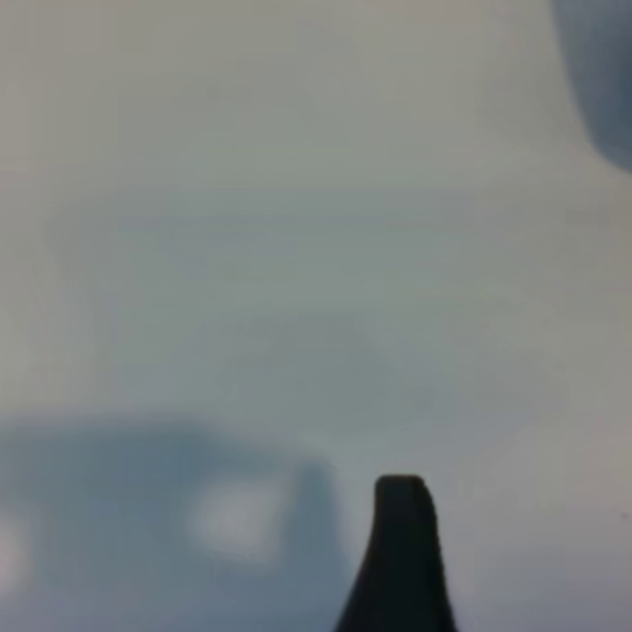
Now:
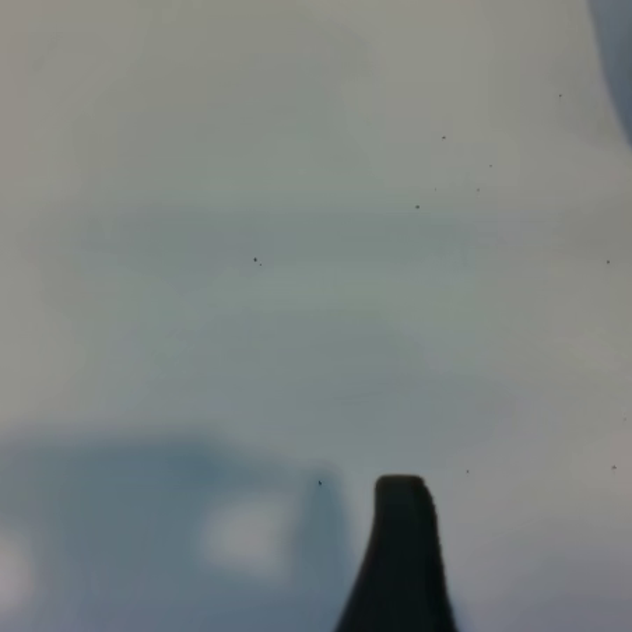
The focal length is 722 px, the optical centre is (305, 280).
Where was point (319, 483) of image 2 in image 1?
[312, 481]
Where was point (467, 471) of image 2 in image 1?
[453, 463]
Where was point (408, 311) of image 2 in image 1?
[391, 311]
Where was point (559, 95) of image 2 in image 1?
[528, 95]
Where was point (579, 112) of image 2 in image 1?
[547, 111]
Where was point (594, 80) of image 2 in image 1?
[561, 78]
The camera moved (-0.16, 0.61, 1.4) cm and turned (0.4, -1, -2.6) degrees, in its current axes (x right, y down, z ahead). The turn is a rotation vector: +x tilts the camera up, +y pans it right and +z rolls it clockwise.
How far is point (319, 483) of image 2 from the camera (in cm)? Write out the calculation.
In image 1: (312, 481)
Lens distortion: small
With the camera's turn undone = (312, 481) rotated by (-0.4, 1, 2.6) degrees = (315, 487)
Disparity in x = 315 - 319 = -4 px, too small to triangulate
Estimated depth ≈ 34.3 cm
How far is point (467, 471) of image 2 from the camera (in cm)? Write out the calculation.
In image 1: (453, 463)
Lens distortion: small
With the camera's turn undone = (453, 463) rotated by (-0.4, 1, 2.6) degrees = (458, 476)
Disparity in x = 458 - 467 = -9 px, too small to triangulate
Estimated depth ≈ 34.3 cm
